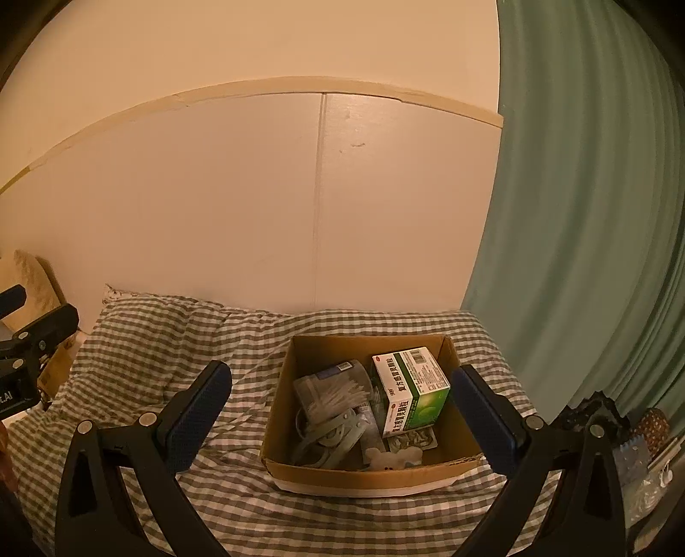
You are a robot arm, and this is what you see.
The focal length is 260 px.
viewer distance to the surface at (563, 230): 514 mm
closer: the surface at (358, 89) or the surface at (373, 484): the surface at (373, 484)
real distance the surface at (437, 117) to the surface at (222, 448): 612 mm
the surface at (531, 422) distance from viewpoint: 60 mm
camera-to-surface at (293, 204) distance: 433 mm
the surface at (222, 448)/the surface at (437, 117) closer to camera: the surface at (222, 448)
